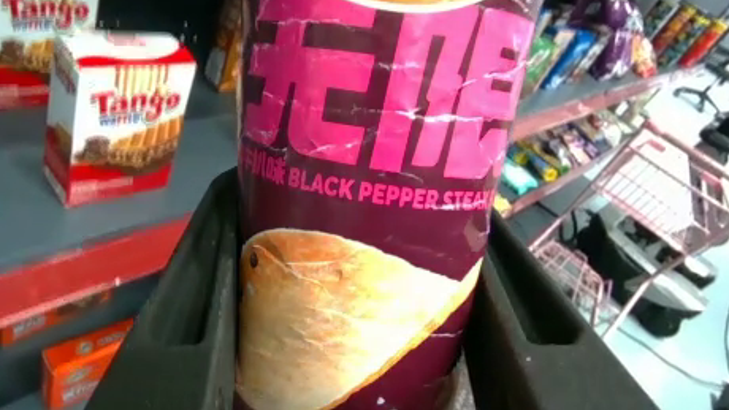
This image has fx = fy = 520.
Find the depth of the point at (530,318). A rough figure will do. Tell me briefly. Close to 10 centimeters.
Find the depth of the point at (569,154). A rough figure will do. Tell me briefly. Close to 183 centimeters.
Find the depth of the point at (335,236). A rough figure will do. Tell me briefly. Close to 8 centimeters.
Find the depth of the point at (141,377). A rough figure will do. Tell me briefly. Close to 7 centimeters.
Find the depth of the point at (89,280). A rough figure will do. Tell me briefly. Close to 38 centimeters.
